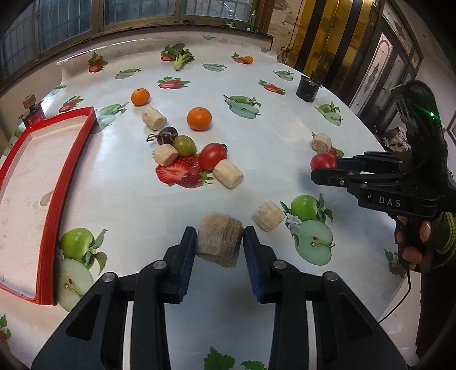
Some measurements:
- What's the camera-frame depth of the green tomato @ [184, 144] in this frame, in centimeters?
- 20.4 centimeters
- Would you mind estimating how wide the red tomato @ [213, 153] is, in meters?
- 0.024 meters
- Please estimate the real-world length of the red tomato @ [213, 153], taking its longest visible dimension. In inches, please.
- 1.5 inches
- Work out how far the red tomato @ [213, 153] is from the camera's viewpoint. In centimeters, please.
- 19.2 centimeters
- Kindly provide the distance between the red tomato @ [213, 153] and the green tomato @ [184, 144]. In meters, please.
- 0.039 meters
